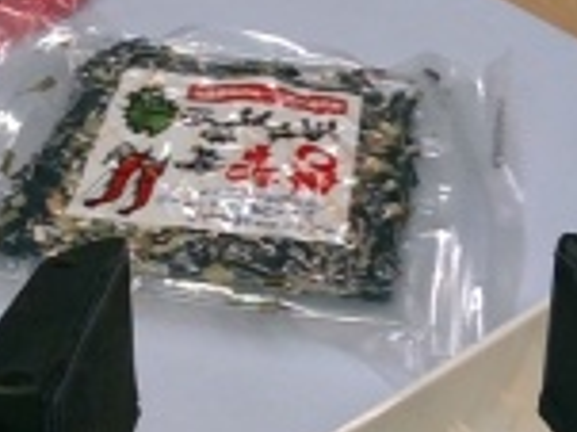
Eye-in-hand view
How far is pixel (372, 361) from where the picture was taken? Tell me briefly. It's roughly 31.8 centimetres from the lens.
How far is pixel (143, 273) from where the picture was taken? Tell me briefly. It's roughly 33.3 centimetres from the lens.
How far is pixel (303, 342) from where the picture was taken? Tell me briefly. It's roughly 32.5 centimetres from the lens.
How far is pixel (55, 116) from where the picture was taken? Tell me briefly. It's roughly 40.0 centimetres from the lens.
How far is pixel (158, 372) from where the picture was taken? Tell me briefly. It's roughly 31.4 centimetres from the lens.
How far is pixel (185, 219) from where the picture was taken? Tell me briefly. It's roughly 34.9 centimetres from the lens.
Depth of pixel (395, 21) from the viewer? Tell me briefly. 47.9 centimetres or so.
